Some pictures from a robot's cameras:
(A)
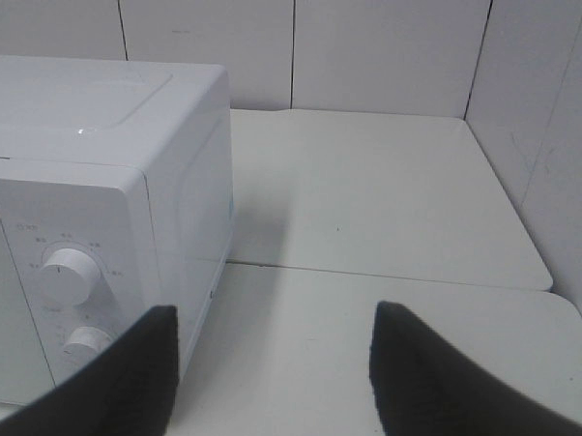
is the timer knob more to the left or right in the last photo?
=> Left
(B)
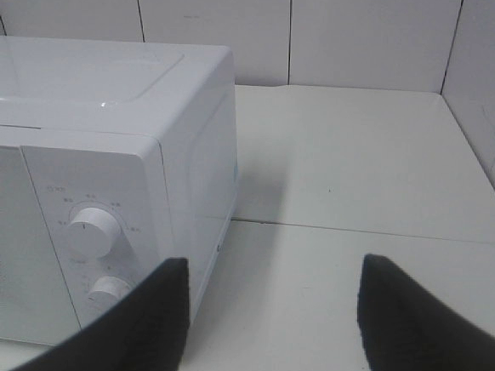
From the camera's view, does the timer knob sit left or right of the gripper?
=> Left
